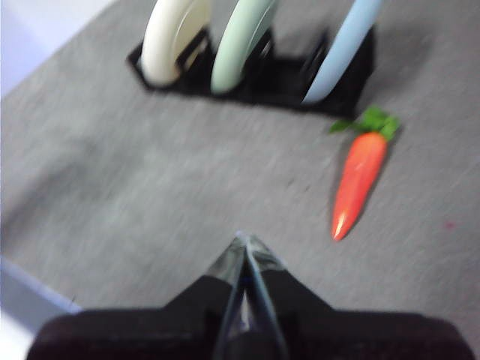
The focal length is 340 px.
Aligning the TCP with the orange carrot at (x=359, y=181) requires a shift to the right.
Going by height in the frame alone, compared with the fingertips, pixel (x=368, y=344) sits lower.
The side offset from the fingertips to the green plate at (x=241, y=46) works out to 0.5 cm left.
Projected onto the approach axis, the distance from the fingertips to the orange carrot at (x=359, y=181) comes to 24.7 cm.
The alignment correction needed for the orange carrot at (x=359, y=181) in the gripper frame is 13.1 cm right and 7.1 cm down.
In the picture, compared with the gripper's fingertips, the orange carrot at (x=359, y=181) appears higher.
